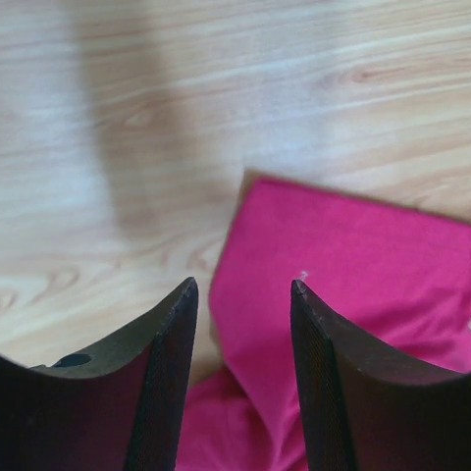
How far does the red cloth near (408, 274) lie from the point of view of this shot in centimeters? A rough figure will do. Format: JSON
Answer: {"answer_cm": 22}
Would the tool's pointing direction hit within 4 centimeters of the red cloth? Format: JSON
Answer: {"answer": false}
